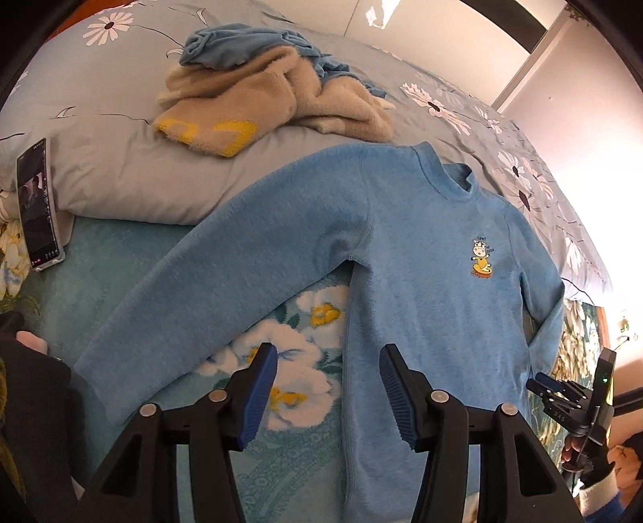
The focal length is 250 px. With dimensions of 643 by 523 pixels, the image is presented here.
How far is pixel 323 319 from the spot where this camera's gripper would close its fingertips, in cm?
9.4

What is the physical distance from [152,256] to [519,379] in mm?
476

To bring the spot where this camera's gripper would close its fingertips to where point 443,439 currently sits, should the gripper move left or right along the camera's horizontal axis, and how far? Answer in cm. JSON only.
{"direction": "right", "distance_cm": 3.4}

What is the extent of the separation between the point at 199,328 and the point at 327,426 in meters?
0.14

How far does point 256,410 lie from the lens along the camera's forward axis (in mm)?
77

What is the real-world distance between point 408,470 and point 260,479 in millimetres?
138

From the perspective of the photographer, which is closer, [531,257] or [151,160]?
[151,160]

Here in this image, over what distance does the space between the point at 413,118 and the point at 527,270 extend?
1.140 ft

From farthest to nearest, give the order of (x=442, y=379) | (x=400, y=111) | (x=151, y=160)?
(x=400, y=111), (x=442, y=379), (x=151, y=160)

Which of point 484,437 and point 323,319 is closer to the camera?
point 484,437

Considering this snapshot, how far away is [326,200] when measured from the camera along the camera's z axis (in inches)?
8.27

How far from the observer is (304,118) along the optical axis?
0.25m

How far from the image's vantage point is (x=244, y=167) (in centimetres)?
21.4

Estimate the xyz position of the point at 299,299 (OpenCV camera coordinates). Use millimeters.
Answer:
(-22, 18, 227)

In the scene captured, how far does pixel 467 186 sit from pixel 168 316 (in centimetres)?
40.2

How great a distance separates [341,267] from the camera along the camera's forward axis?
0.25 meters

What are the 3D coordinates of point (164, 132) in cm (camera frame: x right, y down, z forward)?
(-17.2, -15.8, 18.7)

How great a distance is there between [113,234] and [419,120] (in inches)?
21.34

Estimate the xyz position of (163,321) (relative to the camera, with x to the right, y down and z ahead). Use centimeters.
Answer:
(-14.5, 3.8, 18.7)

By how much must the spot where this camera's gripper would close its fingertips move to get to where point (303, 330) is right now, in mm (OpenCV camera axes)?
(-18, 11, 86)

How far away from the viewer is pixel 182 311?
195 millimetres

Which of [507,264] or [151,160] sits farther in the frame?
[507,264]

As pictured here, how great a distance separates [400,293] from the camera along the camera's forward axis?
246 millimetres

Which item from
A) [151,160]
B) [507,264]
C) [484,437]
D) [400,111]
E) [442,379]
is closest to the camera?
[484,437]

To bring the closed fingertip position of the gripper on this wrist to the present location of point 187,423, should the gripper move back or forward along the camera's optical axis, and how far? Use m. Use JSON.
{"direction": "back", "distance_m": 0.069}

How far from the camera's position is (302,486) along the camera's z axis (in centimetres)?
15.8

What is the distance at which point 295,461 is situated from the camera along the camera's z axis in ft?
0.55
